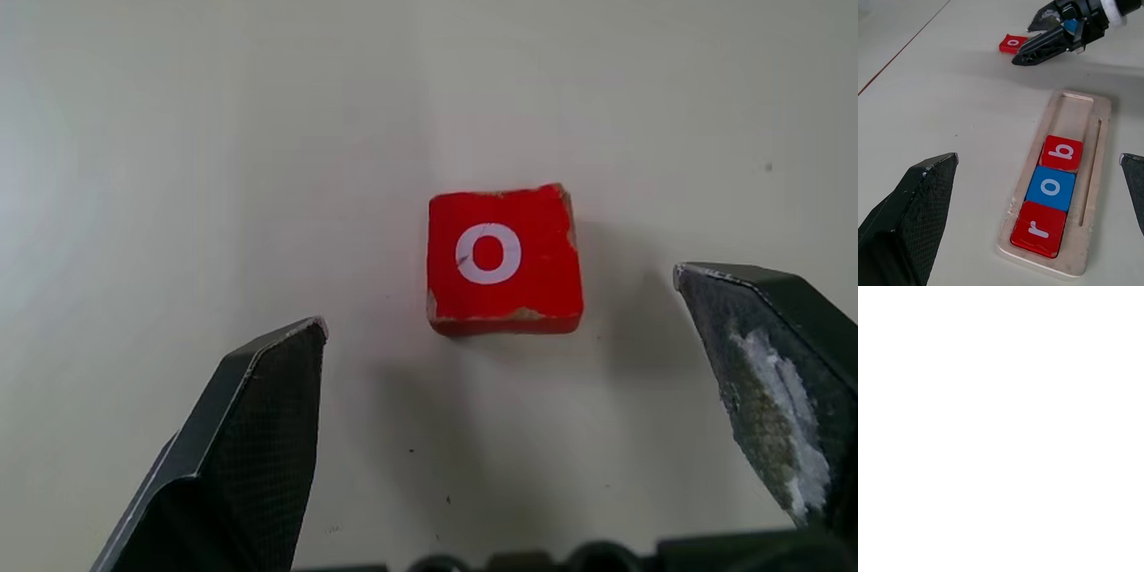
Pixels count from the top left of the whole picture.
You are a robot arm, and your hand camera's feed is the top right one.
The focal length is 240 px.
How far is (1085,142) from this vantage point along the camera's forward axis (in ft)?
0.642

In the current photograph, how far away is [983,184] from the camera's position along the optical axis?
182mm

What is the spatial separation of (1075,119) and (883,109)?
187mm

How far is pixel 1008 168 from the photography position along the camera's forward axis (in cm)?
18.9

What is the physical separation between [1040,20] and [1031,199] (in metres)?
0.216

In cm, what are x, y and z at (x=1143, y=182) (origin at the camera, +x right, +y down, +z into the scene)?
(5.1, 1.4, 8.0)

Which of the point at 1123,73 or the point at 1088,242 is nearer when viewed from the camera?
the point at 1088,242

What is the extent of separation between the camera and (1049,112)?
220 mm

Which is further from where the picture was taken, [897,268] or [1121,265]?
[1121,265]

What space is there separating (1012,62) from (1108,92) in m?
0.114

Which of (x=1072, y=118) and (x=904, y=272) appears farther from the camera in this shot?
(x=1072, y=118)

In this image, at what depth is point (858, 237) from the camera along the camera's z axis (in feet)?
0.190

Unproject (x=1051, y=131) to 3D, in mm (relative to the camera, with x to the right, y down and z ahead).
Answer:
(45, -10, 208)

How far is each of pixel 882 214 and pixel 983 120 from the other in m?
0.166

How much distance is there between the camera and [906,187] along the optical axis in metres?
0.069

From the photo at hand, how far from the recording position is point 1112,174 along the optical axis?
0.585ft

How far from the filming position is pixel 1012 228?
159mm
